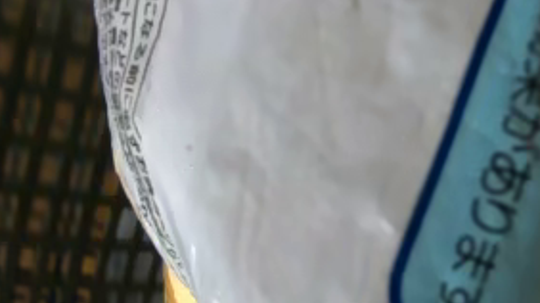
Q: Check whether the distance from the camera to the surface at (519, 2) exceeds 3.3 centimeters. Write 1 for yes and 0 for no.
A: 1
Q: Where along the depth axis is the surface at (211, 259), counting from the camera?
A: About 7.8 centimeters.
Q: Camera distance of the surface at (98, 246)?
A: Somewhere near 50.5 centimeters.
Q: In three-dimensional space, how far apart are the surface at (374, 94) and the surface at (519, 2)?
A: Roughly 1.8 centimeters in a straight line.
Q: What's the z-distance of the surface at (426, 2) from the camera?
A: That's 6.7 centimeters.
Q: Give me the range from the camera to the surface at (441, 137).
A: Its depth is about 6.4 centimeters.
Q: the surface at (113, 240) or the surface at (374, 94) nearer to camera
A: I'd say the surface at (374, 94).
